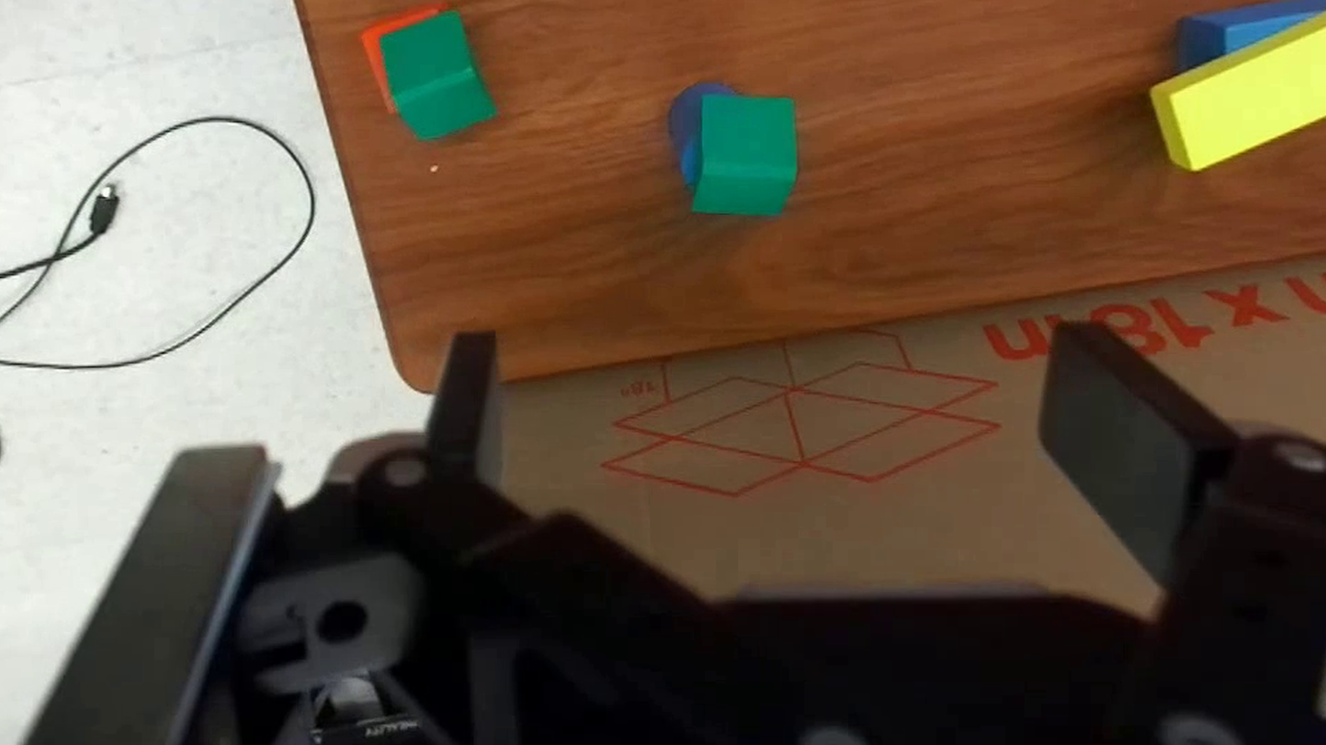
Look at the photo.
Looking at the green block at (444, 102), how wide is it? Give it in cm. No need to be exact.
approx. 3 cm
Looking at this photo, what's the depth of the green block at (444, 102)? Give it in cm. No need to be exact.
approx. 35 cm
